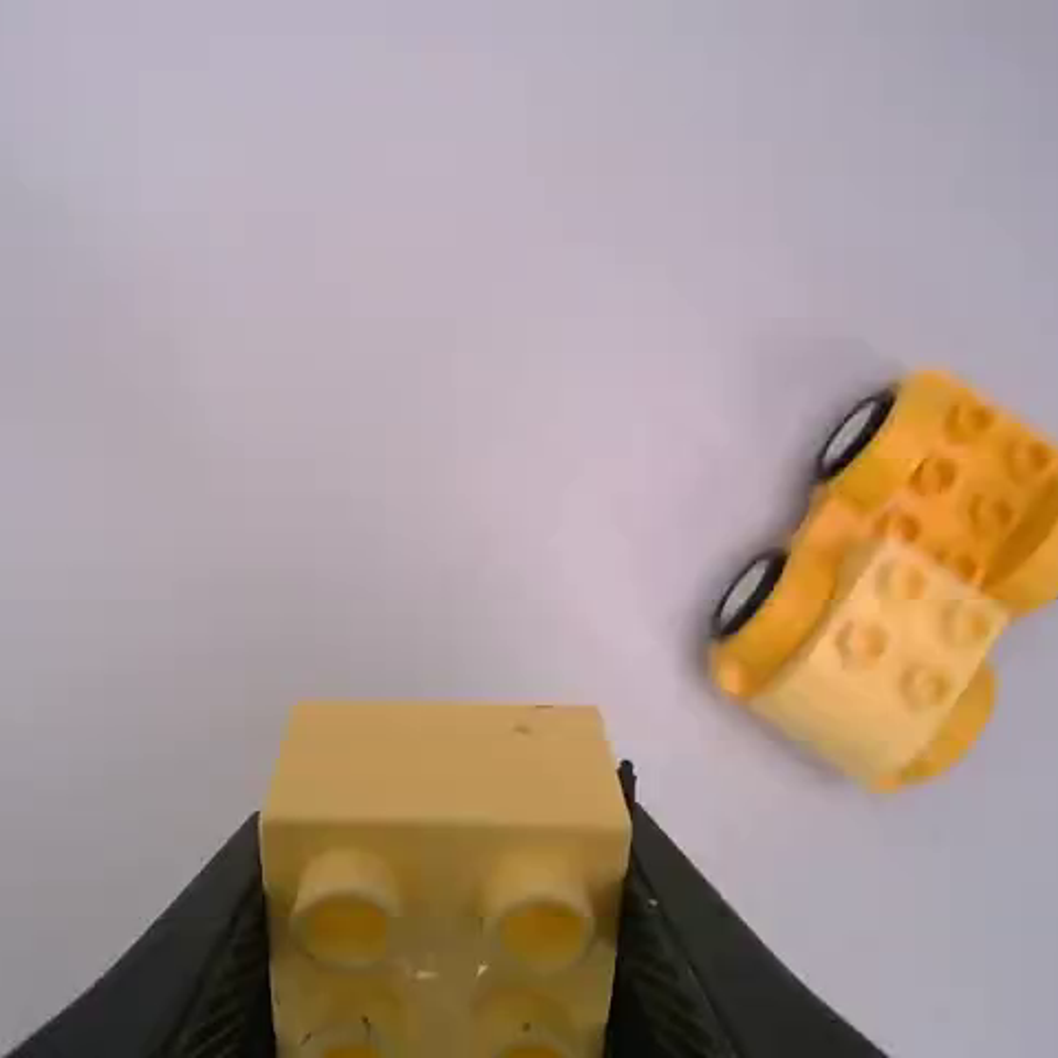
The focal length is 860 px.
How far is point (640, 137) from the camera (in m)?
0.238
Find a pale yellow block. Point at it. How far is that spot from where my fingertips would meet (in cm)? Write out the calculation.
Where the fingertips would meet: at (444, 849), depth ≈ 9.5 cm
Pale yellow block: at (902, 638), depth ≈ 18.7 cm
Forward = object depth − fingertip depth = 18.7 − 9.5 = 9.2 cm
Right of the fingertips ≈ 10.1 cm
Down from the fingertips ≈ -1.2 cm
Straight-line distance = √(forward² + right² + down²) = √(9.2² + 10.1² + (-1.2)²) = 13.7 cm
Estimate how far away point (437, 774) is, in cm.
8.3
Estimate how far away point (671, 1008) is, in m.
0.065
